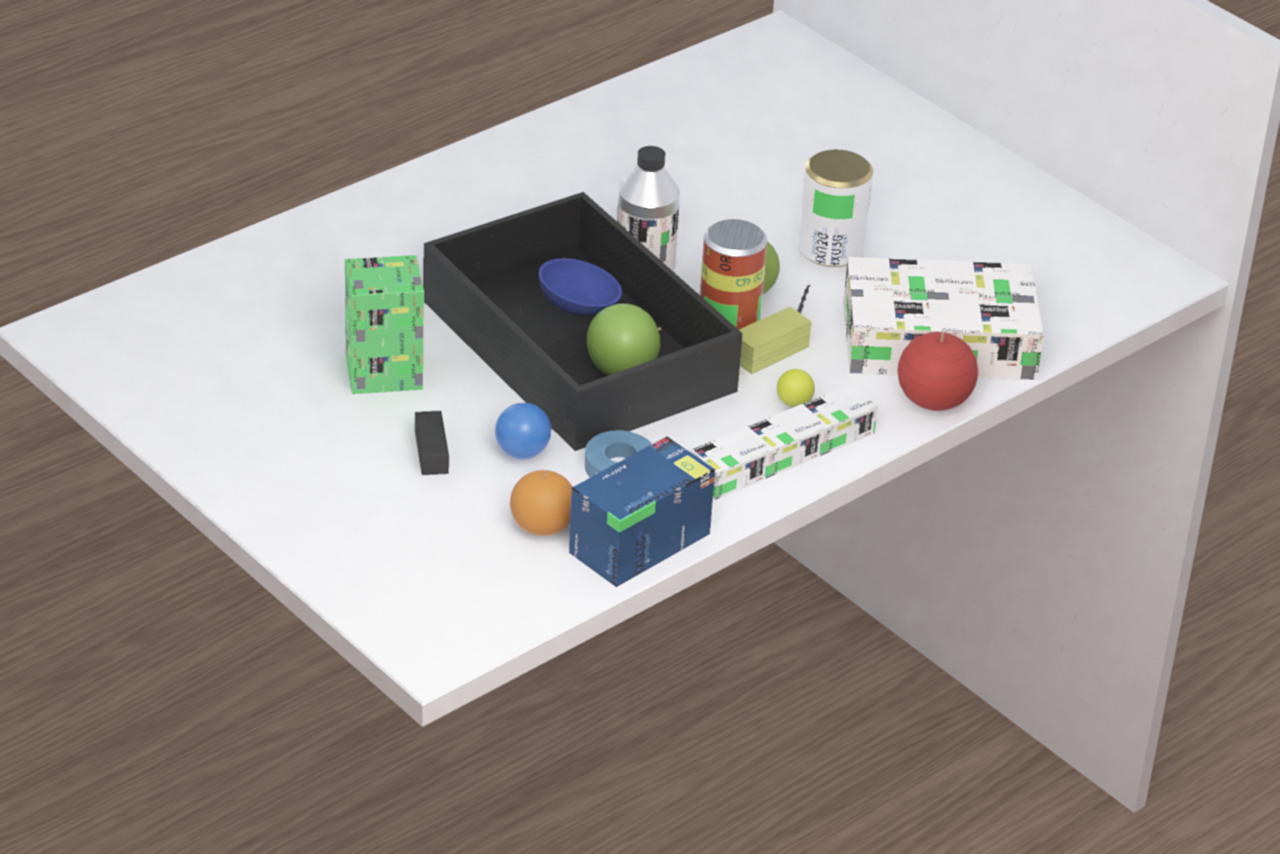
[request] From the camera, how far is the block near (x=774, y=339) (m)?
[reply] about 3.39 m
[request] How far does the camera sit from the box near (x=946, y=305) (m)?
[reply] about 3.40 m
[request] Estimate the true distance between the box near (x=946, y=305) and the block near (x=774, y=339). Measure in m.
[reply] about 0.18 m
